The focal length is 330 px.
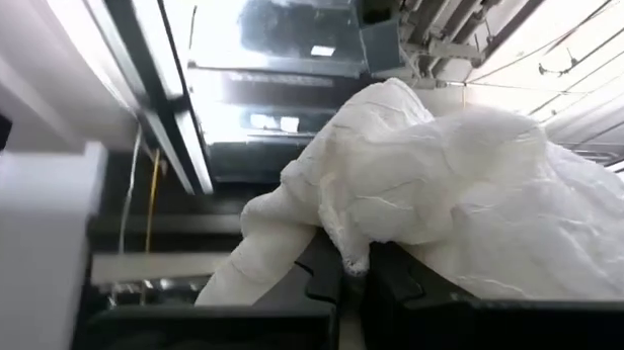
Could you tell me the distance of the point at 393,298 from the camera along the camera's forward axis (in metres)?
0.060

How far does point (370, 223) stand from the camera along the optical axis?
90 millimetres

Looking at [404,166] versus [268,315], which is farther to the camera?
[404,166]

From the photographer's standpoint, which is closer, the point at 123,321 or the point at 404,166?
the point at 123,321

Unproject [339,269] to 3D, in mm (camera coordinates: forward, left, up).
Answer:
(71, -6, -21)

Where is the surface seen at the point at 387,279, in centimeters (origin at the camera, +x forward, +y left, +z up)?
(6.6, -1.5, -2.1)

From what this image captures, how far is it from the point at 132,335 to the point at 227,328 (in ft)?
0.034

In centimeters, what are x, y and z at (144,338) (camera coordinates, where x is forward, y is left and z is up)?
(3.5, 1.8, -1.7)

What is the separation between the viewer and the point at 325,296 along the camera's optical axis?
5.9cm

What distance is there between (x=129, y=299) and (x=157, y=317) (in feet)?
11.064

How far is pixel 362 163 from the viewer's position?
3.67 inches

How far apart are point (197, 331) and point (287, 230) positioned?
0.078 m

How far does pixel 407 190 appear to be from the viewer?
0.091 meters

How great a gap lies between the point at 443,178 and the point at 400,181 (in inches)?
0.51

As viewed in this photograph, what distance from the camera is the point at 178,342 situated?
0.115ft

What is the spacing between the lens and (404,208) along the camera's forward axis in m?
0.090

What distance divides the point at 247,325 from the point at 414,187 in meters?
0.068

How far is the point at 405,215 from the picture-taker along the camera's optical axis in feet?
0.295

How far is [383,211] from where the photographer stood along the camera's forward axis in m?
0.089
